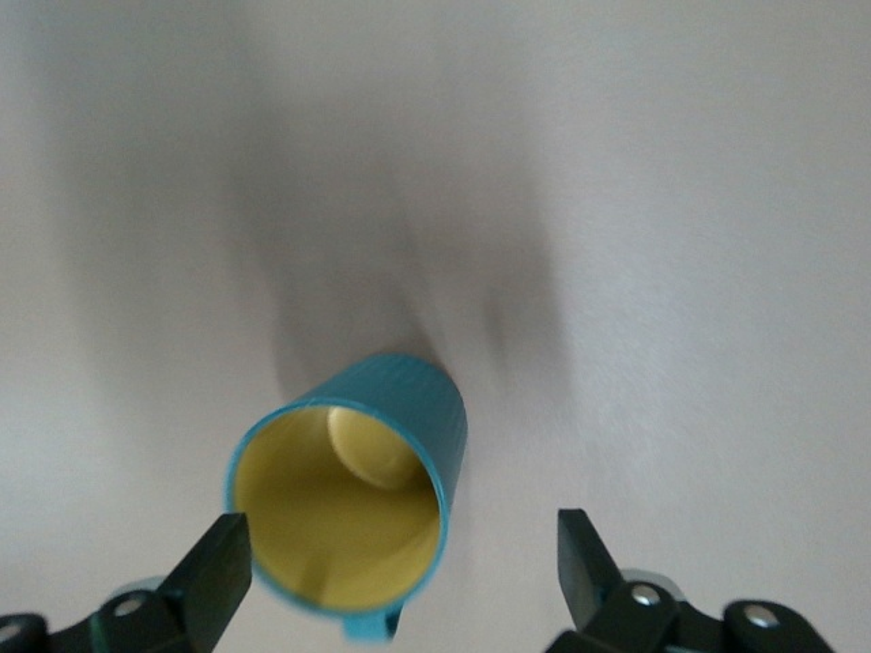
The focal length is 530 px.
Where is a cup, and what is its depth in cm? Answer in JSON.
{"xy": [343, 476], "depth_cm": 25.3}
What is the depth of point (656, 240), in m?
0.24
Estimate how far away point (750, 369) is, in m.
0.24
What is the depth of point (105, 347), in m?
0.29
